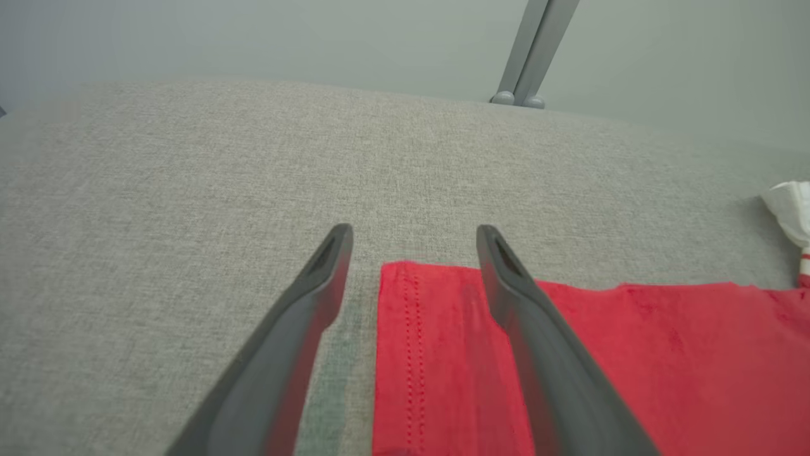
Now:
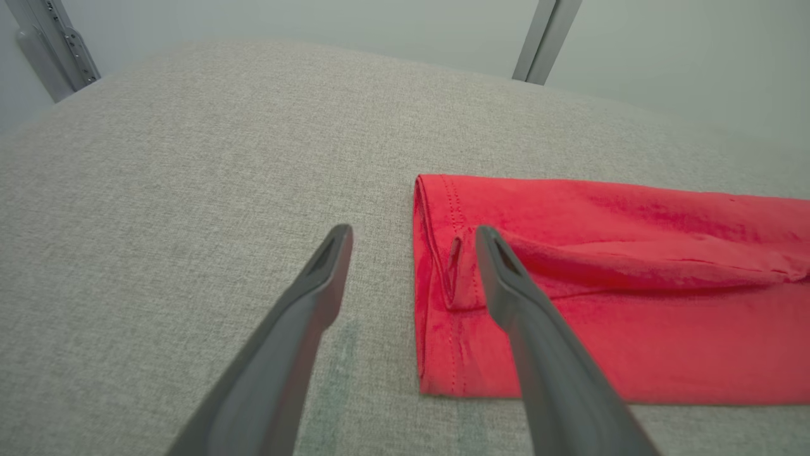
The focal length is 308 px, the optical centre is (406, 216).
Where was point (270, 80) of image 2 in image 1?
[122, 197]
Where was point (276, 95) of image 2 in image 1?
[122, 238]
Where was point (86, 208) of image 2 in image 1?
out of view
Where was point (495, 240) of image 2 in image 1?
on the gripper
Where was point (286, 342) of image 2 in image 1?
on the gripper
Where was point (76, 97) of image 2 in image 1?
out of view
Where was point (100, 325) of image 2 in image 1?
out of view
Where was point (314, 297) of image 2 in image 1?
on the gripper
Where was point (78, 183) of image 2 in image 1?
out of view
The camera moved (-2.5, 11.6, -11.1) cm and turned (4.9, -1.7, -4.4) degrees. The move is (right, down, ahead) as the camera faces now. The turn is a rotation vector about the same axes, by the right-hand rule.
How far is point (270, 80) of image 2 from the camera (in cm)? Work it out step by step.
Match in image 1: (122, 197)
Lens distortion: too large to triangulate
Depth by eye ≈ 27.7 cm
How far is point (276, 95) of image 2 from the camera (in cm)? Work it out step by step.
Match in image 1: (122, 238)
Lens distortion: too large to triangulate
Depth by eye ≈ 25.9 cm
